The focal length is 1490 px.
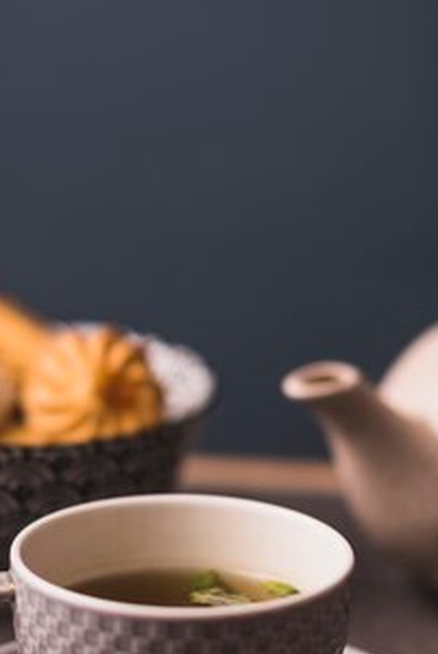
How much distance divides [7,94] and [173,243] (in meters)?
0.28

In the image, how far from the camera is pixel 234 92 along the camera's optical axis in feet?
5.96

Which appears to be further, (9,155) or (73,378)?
(9,155)

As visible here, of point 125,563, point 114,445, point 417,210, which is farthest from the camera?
point 417,210

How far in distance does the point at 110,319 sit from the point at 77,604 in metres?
1.38

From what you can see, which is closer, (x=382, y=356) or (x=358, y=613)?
(x=358, y=613)

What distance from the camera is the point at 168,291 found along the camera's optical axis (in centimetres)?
190

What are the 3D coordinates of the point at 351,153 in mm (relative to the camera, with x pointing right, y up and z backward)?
(161, 209, -1803)

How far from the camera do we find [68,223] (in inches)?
74.7

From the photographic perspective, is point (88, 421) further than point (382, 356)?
No

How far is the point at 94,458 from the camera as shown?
839 mm

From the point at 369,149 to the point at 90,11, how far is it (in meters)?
0.38

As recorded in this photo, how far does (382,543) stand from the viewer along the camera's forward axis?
2.93ft

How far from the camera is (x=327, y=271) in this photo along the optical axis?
1.84 m

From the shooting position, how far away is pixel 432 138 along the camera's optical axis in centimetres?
178

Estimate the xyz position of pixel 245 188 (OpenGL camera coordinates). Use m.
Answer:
(0.03, 0.17, -1.84)

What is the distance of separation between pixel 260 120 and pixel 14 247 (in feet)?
1.19

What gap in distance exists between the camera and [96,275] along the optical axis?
191 cm

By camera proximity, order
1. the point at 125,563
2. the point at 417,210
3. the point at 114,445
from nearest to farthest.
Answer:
the point at 125,563 < the point at 114,445 < the point at 417,210

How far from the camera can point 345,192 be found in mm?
1817

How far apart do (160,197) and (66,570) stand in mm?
1264

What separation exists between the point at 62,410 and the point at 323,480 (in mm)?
359

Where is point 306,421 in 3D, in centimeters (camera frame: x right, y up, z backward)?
(11, -12, -191)
